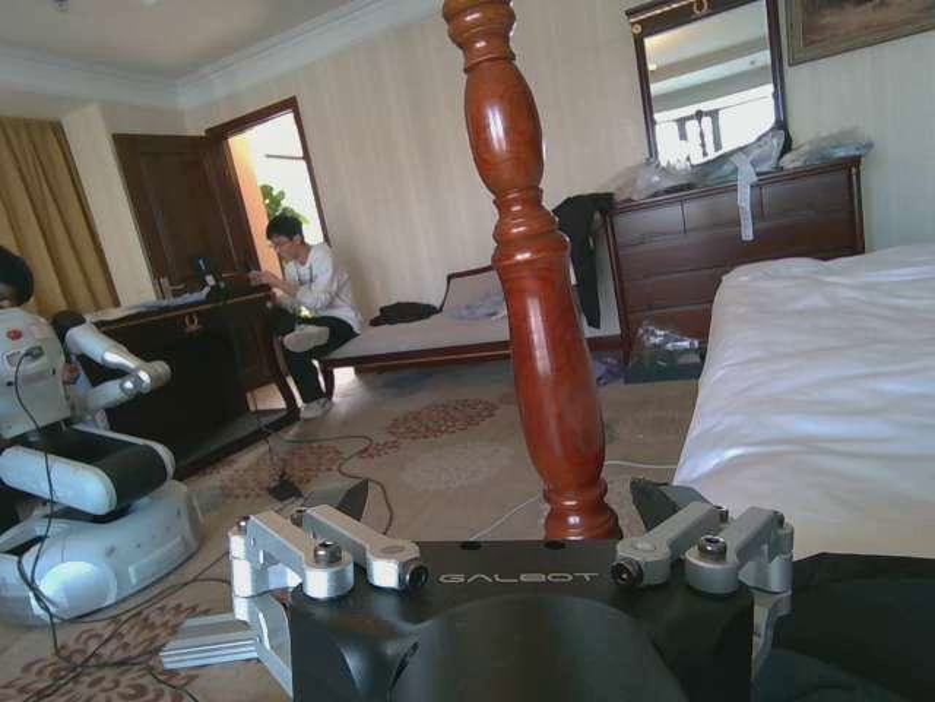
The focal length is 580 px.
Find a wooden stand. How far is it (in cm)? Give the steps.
Pixel: (563, 427)
Opposite edges: (498, 274), (567, 261)
Span in pixels = √((567 - 498)² + (274 - 261)²) = 70 px
Physical span ≈ 7.9 cm
Depth = focal length · physical span / span in pixels = 580 · 7.9 / 70 = 65.5 cm
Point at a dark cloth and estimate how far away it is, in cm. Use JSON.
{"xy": [576, 212], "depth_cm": 286.0}
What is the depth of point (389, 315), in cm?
410.9
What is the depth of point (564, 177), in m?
3.595
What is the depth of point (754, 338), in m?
0.861
